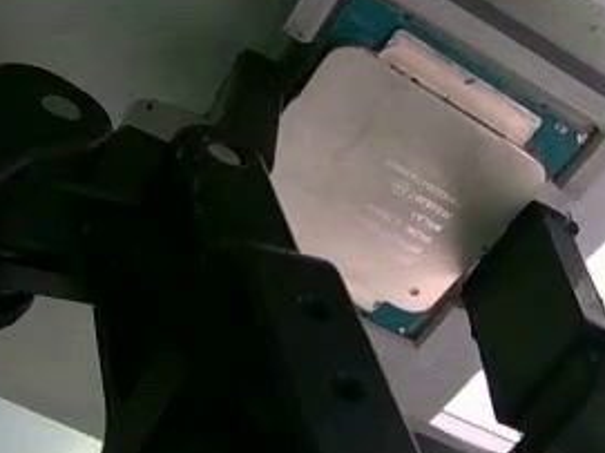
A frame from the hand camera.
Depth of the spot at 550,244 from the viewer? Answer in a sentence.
In camera coordinates, the spot at 550,244 has a depth of 14.0 centimetres.

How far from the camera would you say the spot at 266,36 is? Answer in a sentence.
From the viewpoint of this photo, the spot at 266,36 is 15.1 centimetres away.

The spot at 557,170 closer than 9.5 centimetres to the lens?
no

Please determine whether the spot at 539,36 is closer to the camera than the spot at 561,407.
no

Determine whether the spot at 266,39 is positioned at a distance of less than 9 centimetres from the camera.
no

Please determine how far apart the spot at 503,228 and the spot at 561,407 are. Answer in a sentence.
The spot at 503,228 and the spot at 561,407 are 4.0 centimetres apart.

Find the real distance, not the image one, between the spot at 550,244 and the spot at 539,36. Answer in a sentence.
Going straight from the spot at 550,244 to the spot at 539,36 covers 3.4 centimetres.

